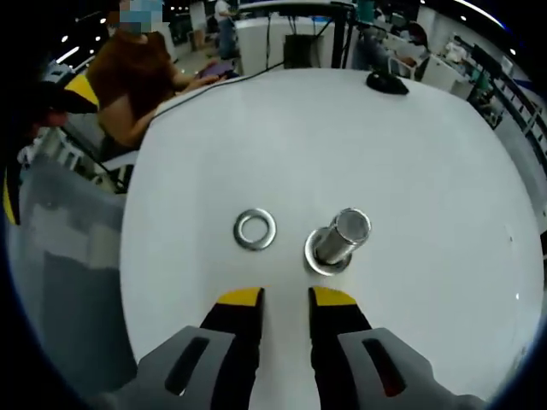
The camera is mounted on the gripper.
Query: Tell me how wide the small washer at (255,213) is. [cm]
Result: Looks like 3.6 centimeters.
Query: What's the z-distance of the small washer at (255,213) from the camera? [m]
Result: Close to 0.156 meters.
